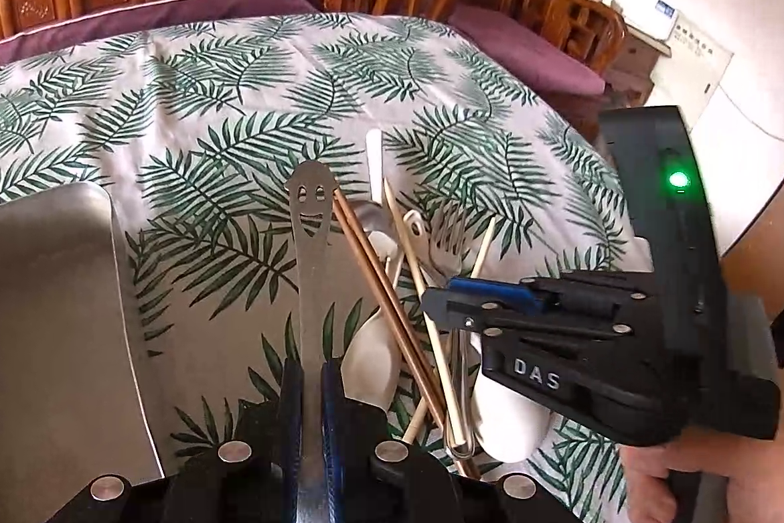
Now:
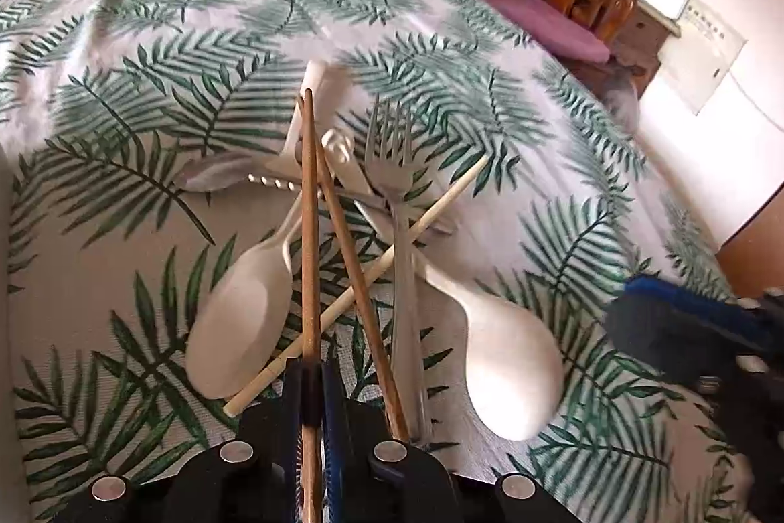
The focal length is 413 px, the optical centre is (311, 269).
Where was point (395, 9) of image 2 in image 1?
[418, 81]
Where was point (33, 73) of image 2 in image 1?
[112, 149]
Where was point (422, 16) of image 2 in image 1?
[442, 85]
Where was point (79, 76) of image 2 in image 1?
[162, 158]
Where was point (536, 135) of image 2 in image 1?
[545, 196]
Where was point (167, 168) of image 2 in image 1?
[267, 249]
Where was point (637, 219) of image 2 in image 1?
[630, 259]
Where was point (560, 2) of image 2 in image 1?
[555, 36]
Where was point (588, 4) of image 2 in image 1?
[582, 36]
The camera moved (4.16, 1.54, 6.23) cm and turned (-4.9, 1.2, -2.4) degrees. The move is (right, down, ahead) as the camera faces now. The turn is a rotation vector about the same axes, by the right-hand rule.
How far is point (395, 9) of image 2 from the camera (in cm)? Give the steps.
Same point in image 1: (418, 81)
Lens distortion: too large to triangulate
Depth by eye: about 36.3 cm
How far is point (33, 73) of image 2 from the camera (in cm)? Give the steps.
Same point in image 1: (112, 149)
Lens distortion: too large to triangulate
Depth by eye: about 23.7 cm
